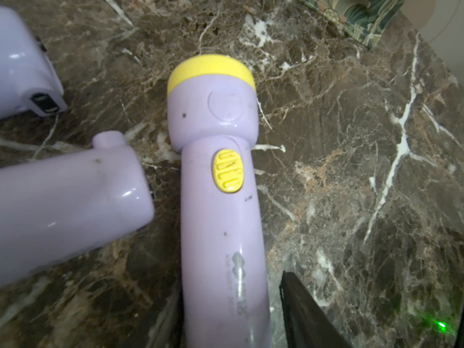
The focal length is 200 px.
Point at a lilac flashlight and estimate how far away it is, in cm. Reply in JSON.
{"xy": [222, 187], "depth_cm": 7.6}
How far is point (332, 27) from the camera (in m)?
0.190
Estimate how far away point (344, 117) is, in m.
0.165
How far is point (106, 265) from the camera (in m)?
0.092
